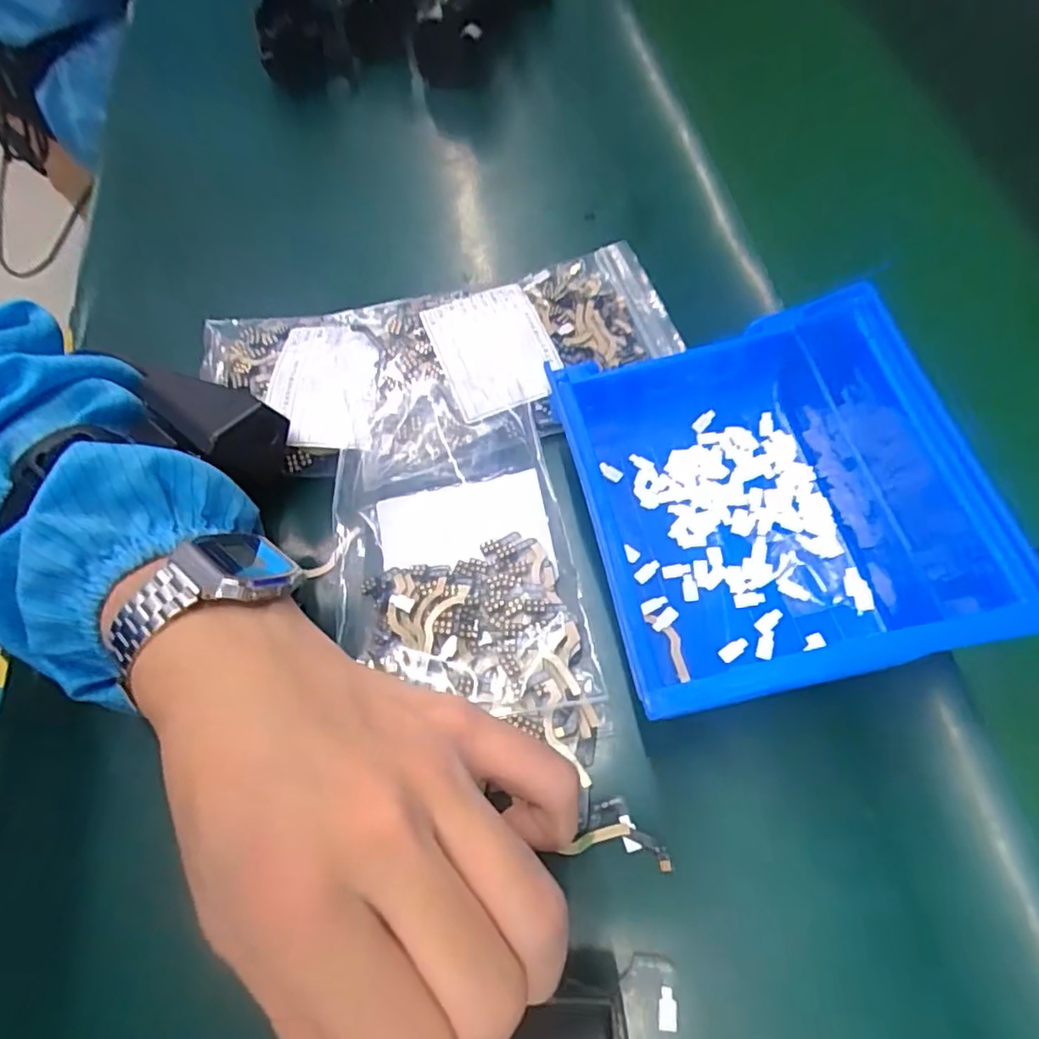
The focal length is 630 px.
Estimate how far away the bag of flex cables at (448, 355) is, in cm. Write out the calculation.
Opposite edges: (212, 382), (659, 297)
Actual size ≈ 21.4 cm
Size in pixels = sqrt((659 - 212)^2 + (382 - 297)^2) = 455 px
Distance from the camera = focal length * actual size / size in pixels = 630 * 21.4 / 455 = 29.6 cm
